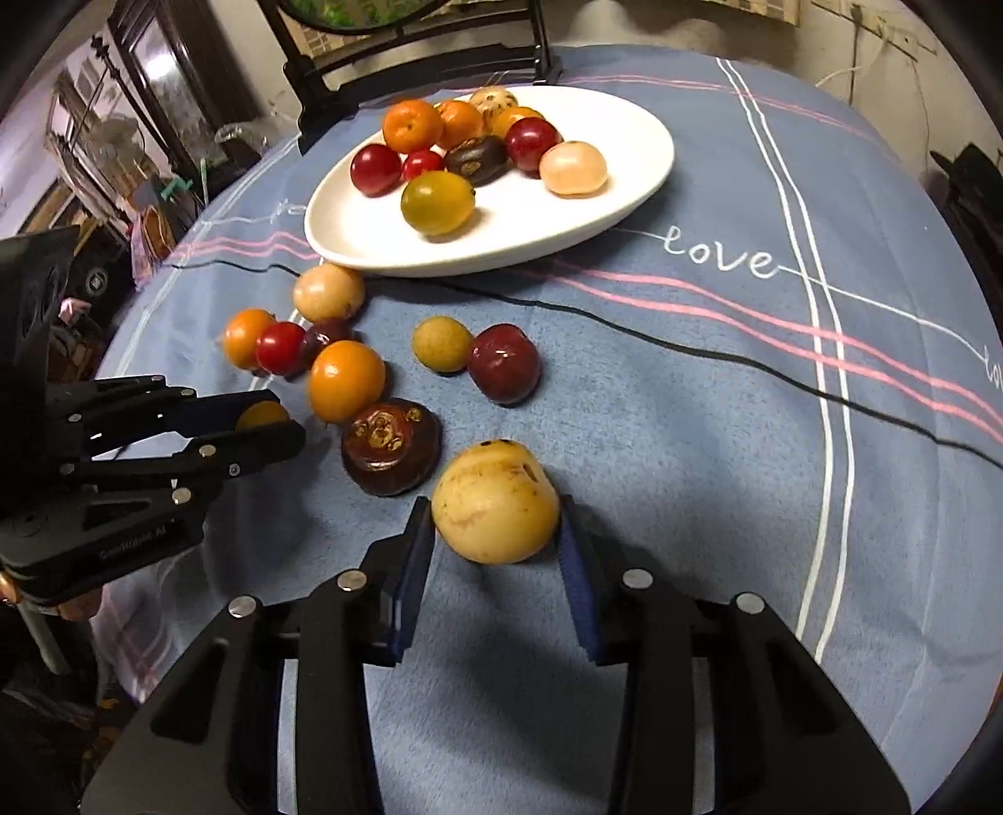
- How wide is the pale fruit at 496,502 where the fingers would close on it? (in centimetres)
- 3.4 cm
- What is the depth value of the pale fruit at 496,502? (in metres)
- 0.098 m
